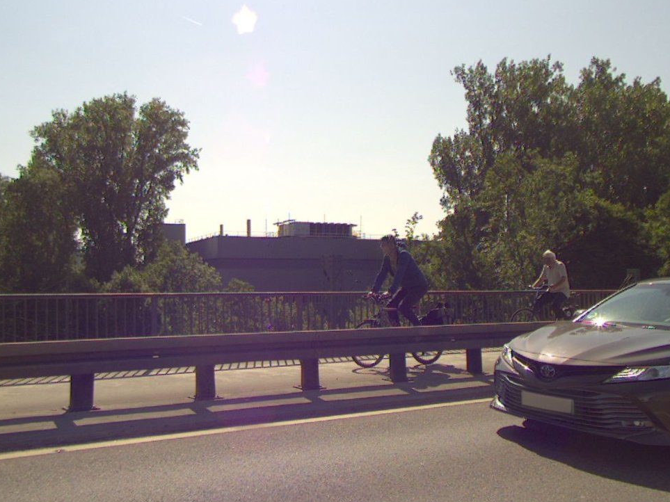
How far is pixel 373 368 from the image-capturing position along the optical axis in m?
9.69

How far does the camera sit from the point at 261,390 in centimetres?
768

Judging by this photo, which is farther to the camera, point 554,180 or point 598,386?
point 554,180

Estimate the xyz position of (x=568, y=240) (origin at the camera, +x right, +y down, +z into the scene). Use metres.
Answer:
(20.79, -0.85, 64.26)

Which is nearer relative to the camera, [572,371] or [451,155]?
[572,371]

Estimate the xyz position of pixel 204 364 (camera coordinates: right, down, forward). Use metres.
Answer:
(-1.35, 1.12, 6.91)

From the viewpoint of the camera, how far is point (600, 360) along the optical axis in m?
6.47

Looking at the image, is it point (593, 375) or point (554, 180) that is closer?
point (593, 375)

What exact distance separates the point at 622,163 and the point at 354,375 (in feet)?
220

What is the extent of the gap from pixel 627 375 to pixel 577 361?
426 mm

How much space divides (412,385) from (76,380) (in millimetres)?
3931

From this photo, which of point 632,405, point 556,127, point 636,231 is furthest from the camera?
point 556,127

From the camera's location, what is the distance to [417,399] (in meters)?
7.79

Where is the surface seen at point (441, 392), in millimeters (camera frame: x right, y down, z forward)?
(1225, 1592, 8144)

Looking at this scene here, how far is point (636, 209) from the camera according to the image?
6206 centimetres

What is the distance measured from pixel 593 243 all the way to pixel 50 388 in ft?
165

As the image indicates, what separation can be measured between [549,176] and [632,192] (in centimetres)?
1721

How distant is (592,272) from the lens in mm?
53162

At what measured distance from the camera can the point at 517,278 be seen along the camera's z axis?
50.3 meters

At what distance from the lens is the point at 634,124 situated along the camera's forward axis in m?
73.2

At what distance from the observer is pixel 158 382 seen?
822cm

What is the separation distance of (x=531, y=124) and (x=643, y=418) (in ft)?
239

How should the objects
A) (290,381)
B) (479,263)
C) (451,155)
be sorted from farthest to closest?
(451,155)
(479,263)
(290,381)
